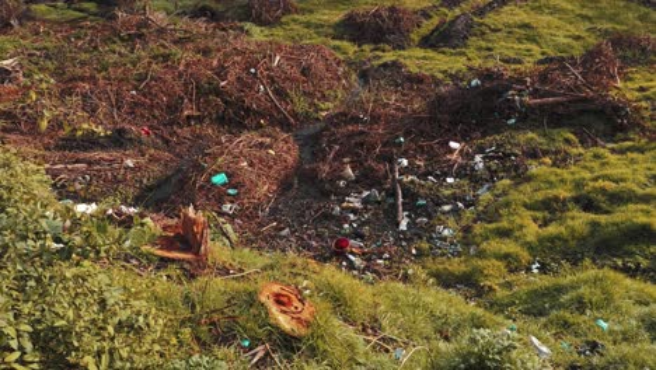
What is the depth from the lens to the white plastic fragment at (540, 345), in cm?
452.0
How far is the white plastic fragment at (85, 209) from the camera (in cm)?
641.8
